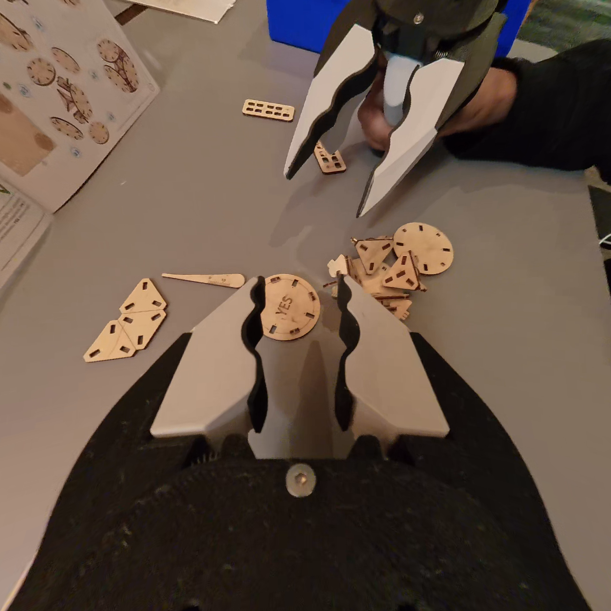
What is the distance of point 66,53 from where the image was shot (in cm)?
20.0

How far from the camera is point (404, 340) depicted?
0.297 feet

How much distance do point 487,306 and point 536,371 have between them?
56 mm

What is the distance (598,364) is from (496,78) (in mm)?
242

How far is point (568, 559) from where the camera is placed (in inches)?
5.72

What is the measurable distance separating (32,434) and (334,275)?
8.00 inches

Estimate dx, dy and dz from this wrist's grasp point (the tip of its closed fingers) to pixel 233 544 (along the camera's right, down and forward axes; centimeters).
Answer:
(-1.2, 5.4, -11.0)

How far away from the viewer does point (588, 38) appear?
2.14m

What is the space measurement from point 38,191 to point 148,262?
0.10 meters

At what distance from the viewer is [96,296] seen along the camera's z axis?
18.0 centimetres

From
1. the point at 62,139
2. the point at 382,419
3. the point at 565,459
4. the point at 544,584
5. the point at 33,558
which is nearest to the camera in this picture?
the point at 544,584

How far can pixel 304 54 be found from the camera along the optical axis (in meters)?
0.33

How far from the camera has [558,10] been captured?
7.576 ft

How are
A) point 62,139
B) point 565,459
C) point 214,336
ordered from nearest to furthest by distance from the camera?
point 214,336
point 565,459
point 62,139

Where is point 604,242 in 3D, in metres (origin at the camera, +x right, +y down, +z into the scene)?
(0.315, -0.066, 0.269)

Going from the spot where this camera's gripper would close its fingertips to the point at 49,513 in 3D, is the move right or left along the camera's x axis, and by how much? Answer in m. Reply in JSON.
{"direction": "left", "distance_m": 0.132}

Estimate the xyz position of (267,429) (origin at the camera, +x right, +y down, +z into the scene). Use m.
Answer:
(-0.023, 0.076, 0.158)

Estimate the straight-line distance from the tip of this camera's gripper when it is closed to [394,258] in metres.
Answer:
0.10

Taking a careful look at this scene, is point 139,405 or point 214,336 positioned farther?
point 214,336

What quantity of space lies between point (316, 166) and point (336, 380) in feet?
0.67

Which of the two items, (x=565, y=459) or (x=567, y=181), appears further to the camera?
(x=567, y=181)

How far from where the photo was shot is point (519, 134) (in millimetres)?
249

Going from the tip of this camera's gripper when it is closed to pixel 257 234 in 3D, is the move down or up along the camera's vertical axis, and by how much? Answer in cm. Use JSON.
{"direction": "up", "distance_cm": 4.5}

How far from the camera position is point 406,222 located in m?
0.24

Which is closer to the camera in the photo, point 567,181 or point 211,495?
point 211,495

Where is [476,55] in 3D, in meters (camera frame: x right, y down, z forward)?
(0.100, -0.146, 0.150)

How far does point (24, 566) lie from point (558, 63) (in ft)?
1.67
